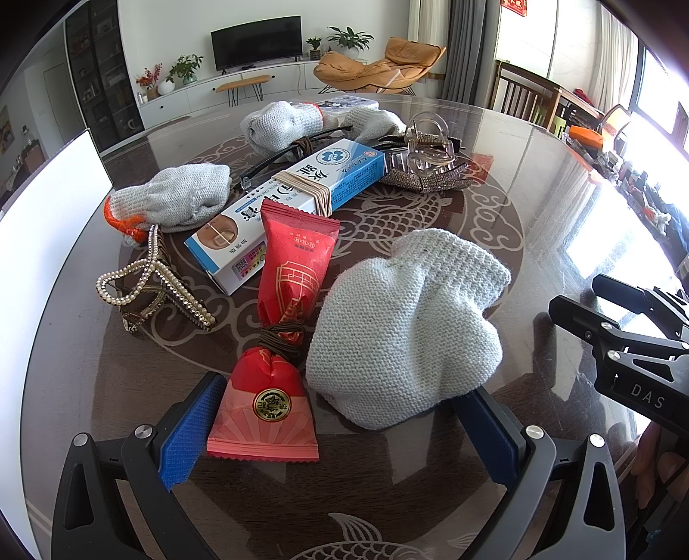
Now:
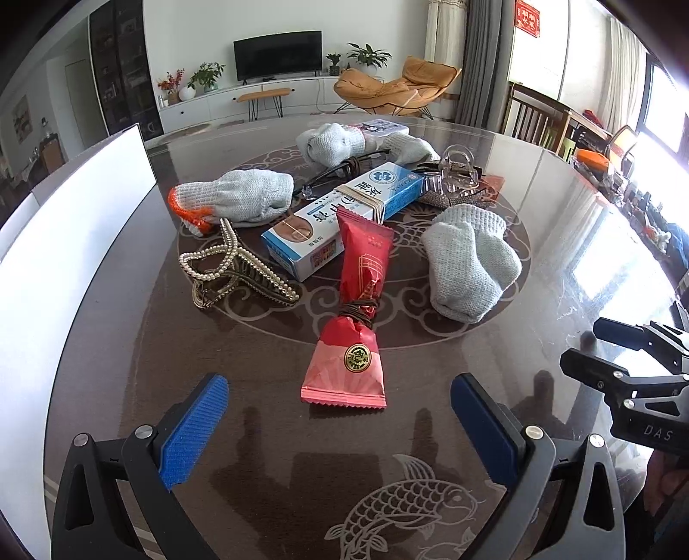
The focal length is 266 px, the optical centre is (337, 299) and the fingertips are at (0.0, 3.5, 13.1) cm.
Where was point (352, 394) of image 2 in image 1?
[273, 445]
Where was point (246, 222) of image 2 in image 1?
[180, 226]
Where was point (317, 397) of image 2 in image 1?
[226, 450]
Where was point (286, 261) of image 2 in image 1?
[207, 273]
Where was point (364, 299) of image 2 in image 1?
[286, 323]
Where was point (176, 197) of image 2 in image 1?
[111, 207]
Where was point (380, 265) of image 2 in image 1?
[309, 275]
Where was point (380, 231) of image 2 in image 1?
[319, 226]
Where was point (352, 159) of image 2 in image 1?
[302, 140]
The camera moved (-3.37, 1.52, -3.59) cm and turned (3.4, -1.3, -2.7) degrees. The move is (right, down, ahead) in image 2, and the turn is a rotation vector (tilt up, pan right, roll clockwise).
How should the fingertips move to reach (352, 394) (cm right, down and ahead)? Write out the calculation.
Match in image 1: (273, 445)
Lens distortion: too large to triangulate
Depth by eye ≈ 12.4 cm
Right of the camera ≈ 0.8 cm
Down from the camera ≈ 4.7 cm
From the fingertips = (right, down, depth) - fingertips = (0.8, 4.7, 12.4) - (0.0, 3.5, 13.1) = (0.8, 1.2, -0.7) cm
Between the fingers? yes
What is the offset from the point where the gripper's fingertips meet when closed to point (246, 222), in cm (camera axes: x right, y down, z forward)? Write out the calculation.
Match in image 1: (180, 226)
Lens distortion: too large to triangulate
Depth by eye ≈ 20.9 cm
Right of the camera ≈ -7.7 cm
Down from the camera ≈ -6.4 cm
From the fingertips = (right, down, depth) - fingertips = (-7.7, -6.4, 20.9) - (0.0, 3.5, 13.1) = (-7.7, -9.9, 7.8) cm
Between the fingers? no
